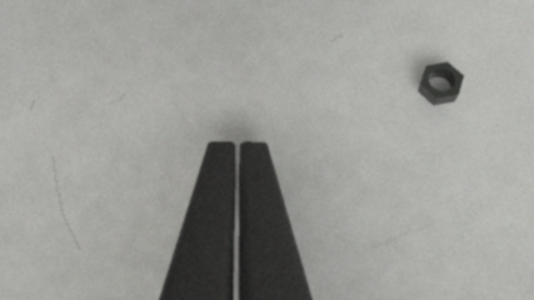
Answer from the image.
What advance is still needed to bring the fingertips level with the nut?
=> ~1.7 cm
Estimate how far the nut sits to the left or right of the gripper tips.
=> right 5.4 cm
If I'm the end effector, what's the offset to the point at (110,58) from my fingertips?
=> left 3.9 cm / up 1.3 cm / forward 3.9 cm
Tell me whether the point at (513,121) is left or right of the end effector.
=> right
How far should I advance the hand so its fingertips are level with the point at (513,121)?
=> ~0.7 cm
